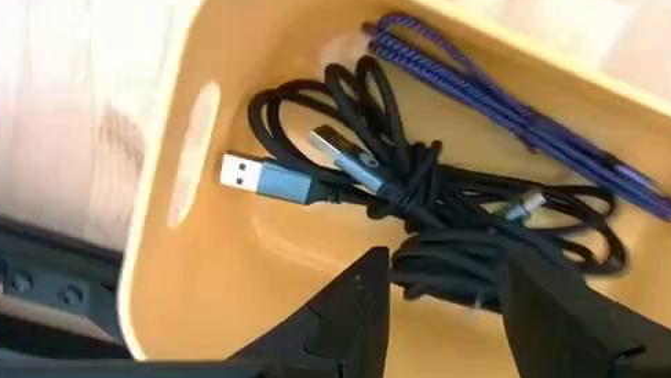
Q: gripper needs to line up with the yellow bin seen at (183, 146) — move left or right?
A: left
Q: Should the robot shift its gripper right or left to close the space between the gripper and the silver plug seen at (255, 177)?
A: left
